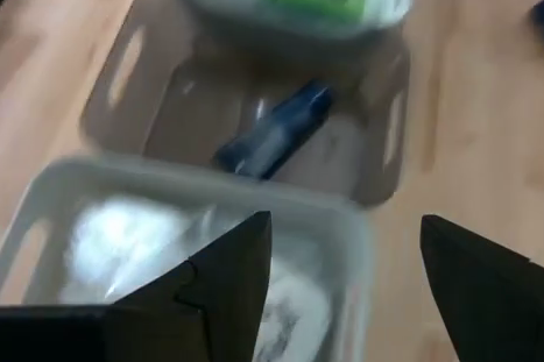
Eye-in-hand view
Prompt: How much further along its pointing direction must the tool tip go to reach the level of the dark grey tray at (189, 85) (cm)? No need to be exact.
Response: Approximately 23 centimeters.

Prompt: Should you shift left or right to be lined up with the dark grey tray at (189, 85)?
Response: Easy: left.

